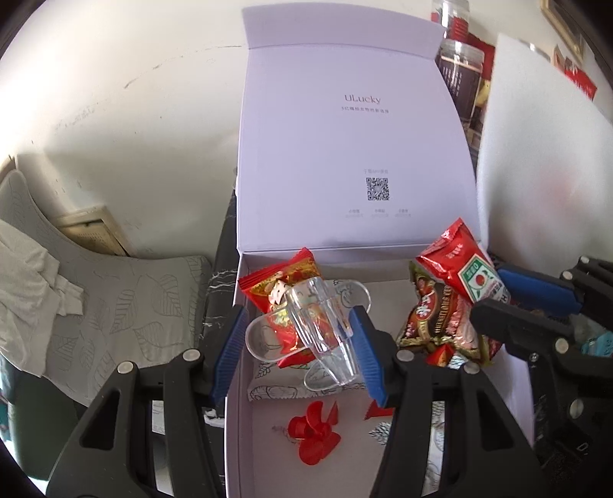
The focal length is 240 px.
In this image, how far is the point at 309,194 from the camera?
0.18 m

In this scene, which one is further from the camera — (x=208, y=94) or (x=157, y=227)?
(x=157, y=227)

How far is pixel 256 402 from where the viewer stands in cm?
15.2

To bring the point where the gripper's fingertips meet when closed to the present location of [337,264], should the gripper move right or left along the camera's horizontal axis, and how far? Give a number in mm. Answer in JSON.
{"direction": "right", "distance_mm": 32}

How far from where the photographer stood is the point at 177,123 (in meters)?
0.35

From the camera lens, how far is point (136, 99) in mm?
292

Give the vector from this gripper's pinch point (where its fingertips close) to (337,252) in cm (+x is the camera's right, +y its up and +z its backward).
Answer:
(3.0, 3.0, -5.0)

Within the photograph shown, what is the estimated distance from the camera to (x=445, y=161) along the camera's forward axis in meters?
0.18

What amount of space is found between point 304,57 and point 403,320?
27.7cm

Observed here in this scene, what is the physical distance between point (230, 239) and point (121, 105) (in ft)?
1.21

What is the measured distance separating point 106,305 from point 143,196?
32.5 cm

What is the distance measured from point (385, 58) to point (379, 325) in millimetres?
278

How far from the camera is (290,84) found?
0.18 m

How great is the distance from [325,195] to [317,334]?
0.353 ft

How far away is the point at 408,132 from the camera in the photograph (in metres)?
0.18

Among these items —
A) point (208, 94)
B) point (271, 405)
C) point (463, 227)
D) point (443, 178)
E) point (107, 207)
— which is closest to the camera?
point (463, 227)

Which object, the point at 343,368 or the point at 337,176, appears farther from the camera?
the point at 337,176

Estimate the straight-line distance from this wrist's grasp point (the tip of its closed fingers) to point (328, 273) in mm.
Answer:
75

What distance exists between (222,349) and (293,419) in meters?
0.11

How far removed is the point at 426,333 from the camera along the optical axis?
15.2cm

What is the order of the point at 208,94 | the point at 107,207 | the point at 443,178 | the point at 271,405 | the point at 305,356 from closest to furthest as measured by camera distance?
the point at 305,356, the point at 271,405, the point at 443,178, the point at 208,94, the point at 107,207

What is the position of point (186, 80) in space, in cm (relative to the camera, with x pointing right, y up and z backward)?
(-18.8, 27.6, -28.6)

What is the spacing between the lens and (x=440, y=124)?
18.0 centimetres

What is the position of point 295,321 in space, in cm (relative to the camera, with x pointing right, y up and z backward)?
(-0.2, -3.9, -11.6)

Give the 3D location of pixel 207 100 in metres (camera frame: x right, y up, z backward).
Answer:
(-0.155, 0.246, -0.321)

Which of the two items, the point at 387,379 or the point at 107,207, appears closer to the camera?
the point at 387,379

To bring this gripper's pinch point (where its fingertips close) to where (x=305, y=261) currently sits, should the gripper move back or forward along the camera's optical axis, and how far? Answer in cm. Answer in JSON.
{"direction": "forward", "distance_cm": 2.5}
